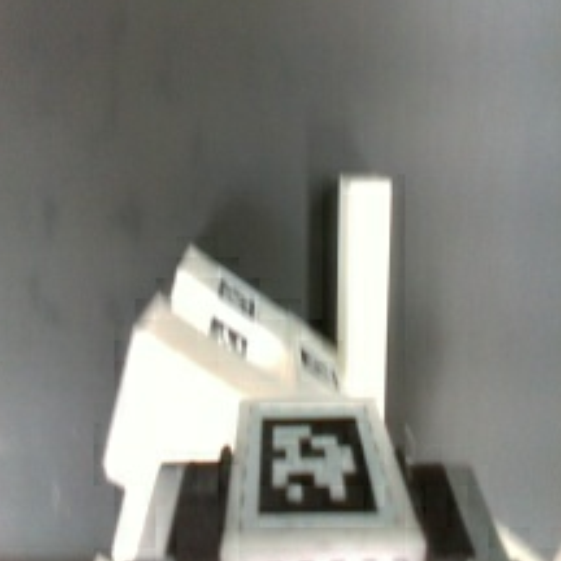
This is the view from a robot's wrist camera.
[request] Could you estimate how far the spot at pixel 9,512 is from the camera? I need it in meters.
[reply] That's 0.244m.
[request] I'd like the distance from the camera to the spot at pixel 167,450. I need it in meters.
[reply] Somewhere near 0.136m.
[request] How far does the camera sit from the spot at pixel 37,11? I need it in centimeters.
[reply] It's 21.5cm away.
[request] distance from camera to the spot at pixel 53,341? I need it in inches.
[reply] It's 9.2in away.
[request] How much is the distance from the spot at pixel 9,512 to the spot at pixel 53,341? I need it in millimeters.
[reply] 67mm or so.
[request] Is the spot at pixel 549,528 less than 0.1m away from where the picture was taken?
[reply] no
